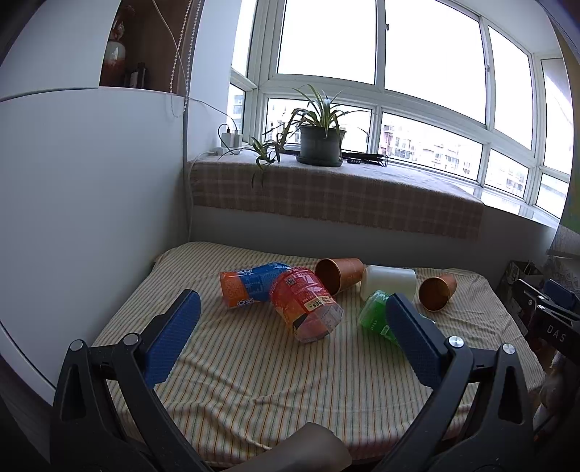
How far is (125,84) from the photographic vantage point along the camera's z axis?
1.341ft

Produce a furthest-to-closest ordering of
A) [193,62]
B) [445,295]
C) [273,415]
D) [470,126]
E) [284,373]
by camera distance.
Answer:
[470,126] → [193,62] → [445,295] → [284,373] → [273,415]

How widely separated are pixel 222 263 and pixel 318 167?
1.144ft

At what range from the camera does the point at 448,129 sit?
1.065 m

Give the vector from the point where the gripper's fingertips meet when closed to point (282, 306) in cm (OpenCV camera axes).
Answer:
(-1.2, 7.5, 18.0)

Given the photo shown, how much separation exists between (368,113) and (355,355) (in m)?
1.286

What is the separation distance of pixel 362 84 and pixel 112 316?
4.850ft

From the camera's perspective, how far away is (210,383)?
22.2cm

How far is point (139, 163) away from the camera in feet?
1.310

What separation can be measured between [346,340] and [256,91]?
128.2 cm

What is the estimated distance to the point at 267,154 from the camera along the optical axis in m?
0.539

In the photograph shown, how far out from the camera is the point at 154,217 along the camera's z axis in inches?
19.29

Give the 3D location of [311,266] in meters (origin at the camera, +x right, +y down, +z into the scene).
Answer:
(0.046, 0.081, 0.494)

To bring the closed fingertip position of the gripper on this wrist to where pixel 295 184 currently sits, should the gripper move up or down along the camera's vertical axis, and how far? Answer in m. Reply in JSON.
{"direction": "up", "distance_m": 0.153}

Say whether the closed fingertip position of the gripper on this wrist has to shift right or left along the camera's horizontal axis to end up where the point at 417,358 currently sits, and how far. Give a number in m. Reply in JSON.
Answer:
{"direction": "right", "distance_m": 0.051}

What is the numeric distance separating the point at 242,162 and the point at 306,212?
0.723 ft

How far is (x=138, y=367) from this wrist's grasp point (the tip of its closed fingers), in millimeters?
95

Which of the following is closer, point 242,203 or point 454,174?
point 242,203

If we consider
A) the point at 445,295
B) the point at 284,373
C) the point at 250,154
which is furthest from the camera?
the point at 250,154

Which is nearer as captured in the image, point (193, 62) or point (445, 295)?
point (445, 295)

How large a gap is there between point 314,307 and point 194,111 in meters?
0.623

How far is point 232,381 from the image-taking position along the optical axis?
0.233m

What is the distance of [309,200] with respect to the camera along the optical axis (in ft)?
1.924

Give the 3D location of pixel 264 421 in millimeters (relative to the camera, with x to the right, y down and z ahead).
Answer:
(-31, 218, 185)

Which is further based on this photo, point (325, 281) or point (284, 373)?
point (325, 281)

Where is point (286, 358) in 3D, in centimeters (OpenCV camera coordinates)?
(-0.6, 18.0, 27.7)

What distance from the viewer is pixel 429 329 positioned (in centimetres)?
7.1
